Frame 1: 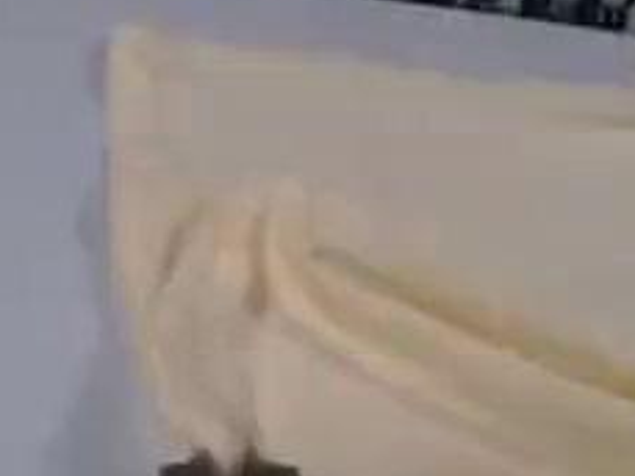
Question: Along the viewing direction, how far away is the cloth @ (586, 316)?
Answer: Its depth is about 33.8 centimetres.

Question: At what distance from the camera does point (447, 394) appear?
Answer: Roughly 28.6 centimetres from the viewpoint.

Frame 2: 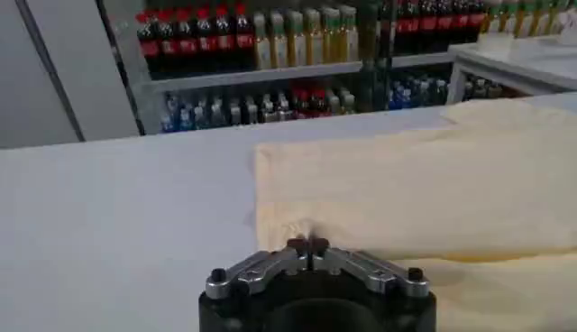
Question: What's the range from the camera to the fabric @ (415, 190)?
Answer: Depth: 33.6 centimetres.

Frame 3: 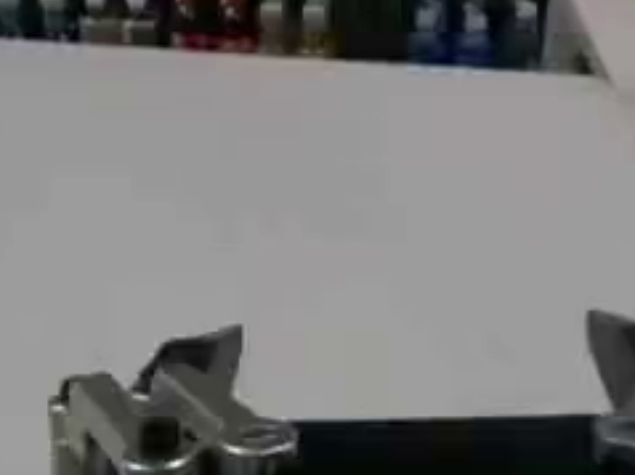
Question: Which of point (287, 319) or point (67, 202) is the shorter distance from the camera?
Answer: Point (287, 319), by the look of it.

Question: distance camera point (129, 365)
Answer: About 37.9 centimetres.

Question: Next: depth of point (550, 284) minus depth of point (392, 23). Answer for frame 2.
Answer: Roughly -87.8 centimetres.

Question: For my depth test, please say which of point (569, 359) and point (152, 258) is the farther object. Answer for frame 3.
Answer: Point (152, 258) is the farther one.

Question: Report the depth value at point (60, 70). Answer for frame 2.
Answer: 165.5 centimetres, roughly.

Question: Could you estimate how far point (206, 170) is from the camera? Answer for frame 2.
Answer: 40.4 centimetres or so.

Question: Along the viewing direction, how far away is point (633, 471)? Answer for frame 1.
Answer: Roughly 27.8 centimetres from the viewpoint.

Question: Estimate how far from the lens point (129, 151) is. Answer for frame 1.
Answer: That's 36.0 centimetres.

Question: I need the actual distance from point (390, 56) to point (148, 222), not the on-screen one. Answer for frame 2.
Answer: Somewhere around 111.7 centimetres.

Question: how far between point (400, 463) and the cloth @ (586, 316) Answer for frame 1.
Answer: About 11.2 centimetres, straight-line.

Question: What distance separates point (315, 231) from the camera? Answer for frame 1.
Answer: Depth: 33.6 centimetres.

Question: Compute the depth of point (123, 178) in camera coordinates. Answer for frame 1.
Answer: 34.2 centimetres from the camera.

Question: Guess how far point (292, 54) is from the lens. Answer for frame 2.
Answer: Estimated at 121.3 centimetres.

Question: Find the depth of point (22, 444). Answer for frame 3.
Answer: I'd say 34.1 centimetres.

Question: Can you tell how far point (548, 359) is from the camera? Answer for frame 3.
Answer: Approximately 38.0 centimetres.

